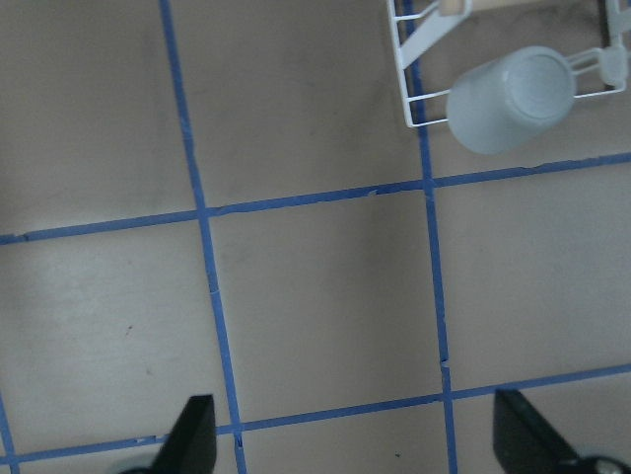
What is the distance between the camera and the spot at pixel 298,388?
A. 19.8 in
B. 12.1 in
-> A
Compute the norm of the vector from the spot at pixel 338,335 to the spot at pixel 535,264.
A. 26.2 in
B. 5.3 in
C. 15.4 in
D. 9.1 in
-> D
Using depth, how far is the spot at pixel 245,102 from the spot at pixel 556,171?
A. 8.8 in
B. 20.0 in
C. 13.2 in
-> C
